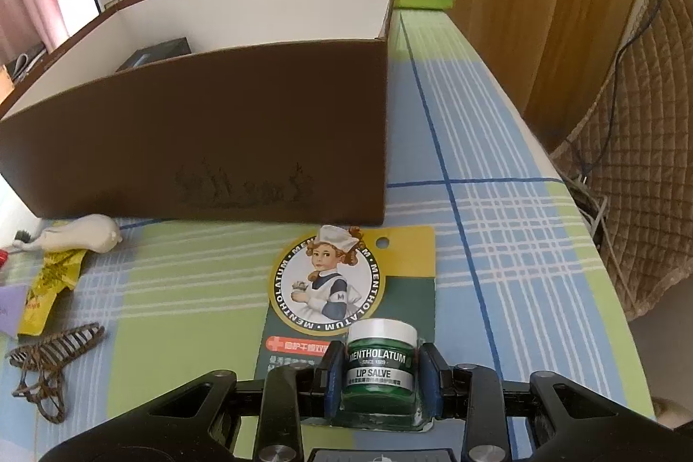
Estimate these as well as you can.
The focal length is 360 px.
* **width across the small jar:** 1.0 inches.
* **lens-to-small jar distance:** 5.1 inches.
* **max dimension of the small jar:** 1.4 inches.
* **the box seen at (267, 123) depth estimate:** 5.8 inches.
